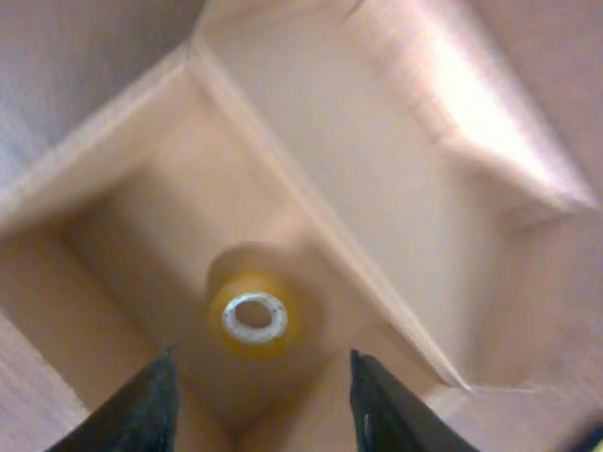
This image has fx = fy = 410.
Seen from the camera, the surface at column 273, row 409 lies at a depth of 0.28 m.
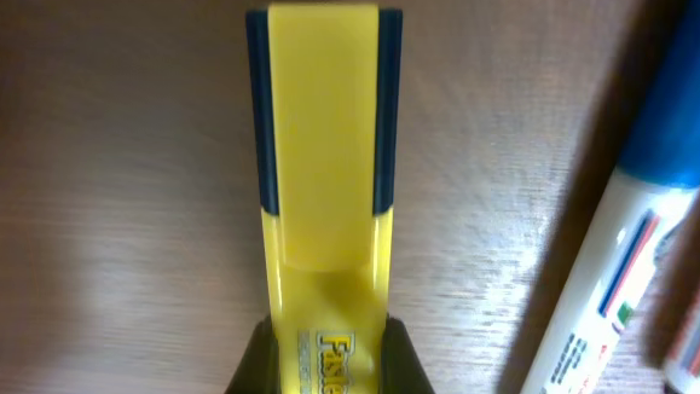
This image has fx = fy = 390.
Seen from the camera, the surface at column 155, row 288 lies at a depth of 0.13 m.
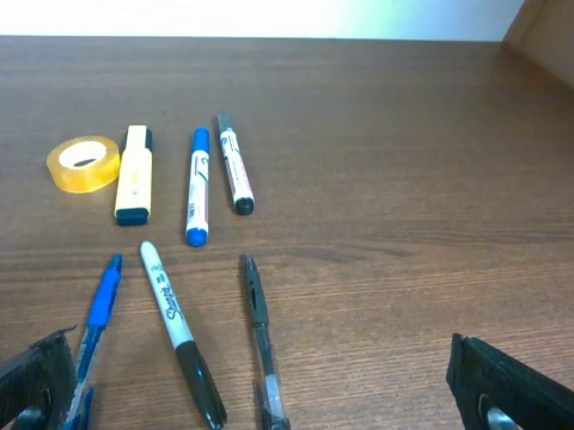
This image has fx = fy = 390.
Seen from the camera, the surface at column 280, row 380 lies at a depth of 0.23 m.
